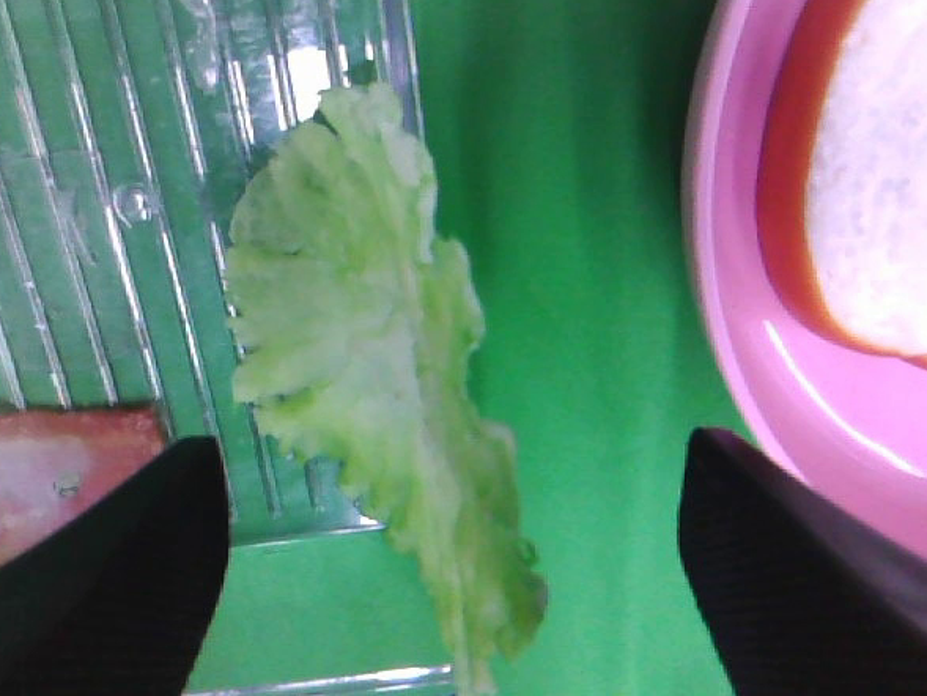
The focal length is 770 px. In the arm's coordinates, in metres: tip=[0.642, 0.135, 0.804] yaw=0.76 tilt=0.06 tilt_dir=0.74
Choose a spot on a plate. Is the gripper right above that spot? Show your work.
Plate: at (861, 424)
Spot straight below the gripper: (429, 311)
Gap right in the image ≈ 0.103 m
Gap up in the image ≈ -0.024 m
Image right, in the arm's axes = (cos(yaw), sin(yaw)) = (cos(0.76), sin(0.76)) = (0.725, 0.689)
Image up, in the arm's axes = (-sin(yaw), cos(yaw)) = (-0.689, 0.725)
Move = gap right × image right + gap up × image up = 0.103 × (0.725, 0.689) + (-0.024) × (-0.689, 0.725) = (0.091, 0.054) m
Goal = tip + move = (0.642, 0.135) + (0.091, 0.054) = (0.733, 0.189) m
Length of the move = √(0.091² + 0.054²) = 0.106 m
Lined up (within 0.02 m)? 0.106 ≥ 0.02, so no
